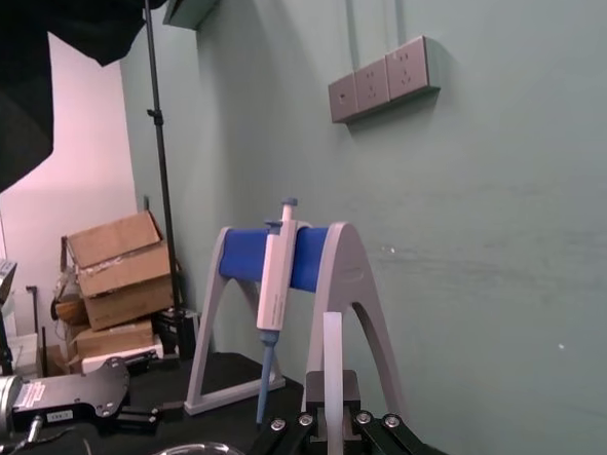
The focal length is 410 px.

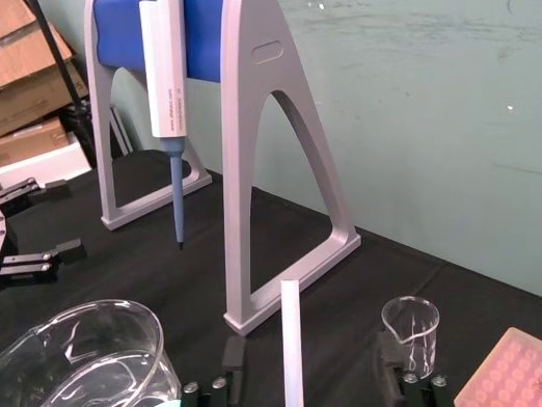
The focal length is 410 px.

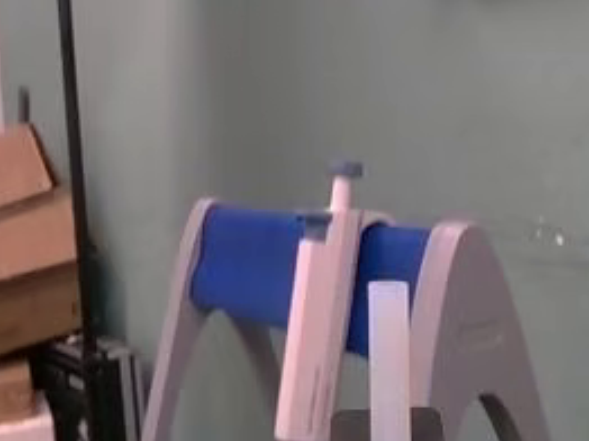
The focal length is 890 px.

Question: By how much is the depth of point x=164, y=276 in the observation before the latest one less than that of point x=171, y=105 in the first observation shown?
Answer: 1.39 m

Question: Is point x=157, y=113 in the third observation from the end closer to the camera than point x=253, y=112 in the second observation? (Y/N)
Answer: N

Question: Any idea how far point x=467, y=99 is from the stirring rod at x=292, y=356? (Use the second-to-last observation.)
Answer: 0.54 m

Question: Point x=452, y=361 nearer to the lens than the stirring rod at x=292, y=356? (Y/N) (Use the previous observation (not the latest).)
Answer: N

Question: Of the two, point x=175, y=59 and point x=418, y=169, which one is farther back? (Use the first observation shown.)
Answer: point x=175, y=59

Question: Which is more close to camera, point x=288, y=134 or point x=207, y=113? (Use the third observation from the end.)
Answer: point x=288, y=134

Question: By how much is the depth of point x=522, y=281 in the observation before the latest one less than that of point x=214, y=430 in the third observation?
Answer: 1.00 m

